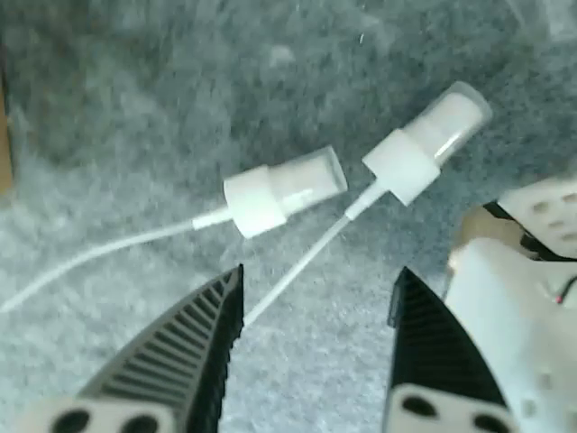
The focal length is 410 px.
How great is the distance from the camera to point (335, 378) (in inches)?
8.18

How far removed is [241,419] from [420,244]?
137 millimetres

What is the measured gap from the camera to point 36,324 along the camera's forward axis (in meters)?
0.192

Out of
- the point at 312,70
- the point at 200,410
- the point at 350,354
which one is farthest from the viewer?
the point at 350,354

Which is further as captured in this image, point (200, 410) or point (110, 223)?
point (110, 223)

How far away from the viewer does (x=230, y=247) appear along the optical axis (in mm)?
175

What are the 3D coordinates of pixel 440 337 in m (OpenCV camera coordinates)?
(0.036, 0.028, 0.095)

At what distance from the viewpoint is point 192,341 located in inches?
3.77

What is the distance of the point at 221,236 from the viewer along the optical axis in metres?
0.173

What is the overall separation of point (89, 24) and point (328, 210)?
0.109m

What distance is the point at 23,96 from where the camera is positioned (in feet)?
0.482

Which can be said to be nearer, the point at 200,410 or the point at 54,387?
the point at 200,410

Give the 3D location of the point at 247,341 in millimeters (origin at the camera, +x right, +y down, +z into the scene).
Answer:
(-19, 59, 199)

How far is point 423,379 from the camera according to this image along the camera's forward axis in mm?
83

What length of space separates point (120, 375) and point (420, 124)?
11.9cm

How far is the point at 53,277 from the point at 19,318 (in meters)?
0.032

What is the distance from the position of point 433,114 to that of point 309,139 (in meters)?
0.045

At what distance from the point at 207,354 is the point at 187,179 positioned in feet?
0.283

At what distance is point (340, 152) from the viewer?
0.157 meters

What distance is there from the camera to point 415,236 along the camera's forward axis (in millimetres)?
172

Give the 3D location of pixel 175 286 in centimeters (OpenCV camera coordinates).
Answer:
(-5.1, 3.0, 18.4)

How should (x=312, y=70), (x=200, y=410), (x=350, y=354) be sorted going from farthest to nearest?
(x=350, y=354) → (x=312, y=70) → (x=200, y=410)

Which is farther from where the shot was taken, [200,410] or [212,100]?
[212,100]
